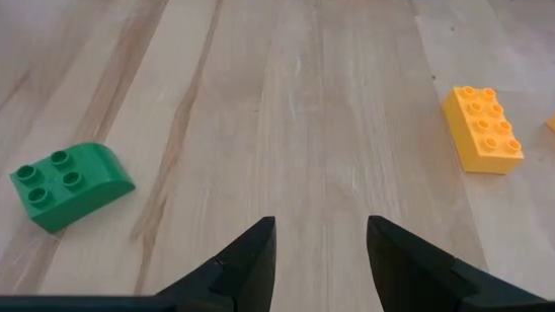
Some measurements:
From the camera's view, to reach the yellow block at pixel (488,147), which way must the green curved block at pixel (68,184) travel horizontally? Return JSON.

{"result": "right"}

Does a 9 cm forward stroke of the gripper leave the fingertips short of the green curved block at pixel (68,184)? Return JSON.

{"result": false}

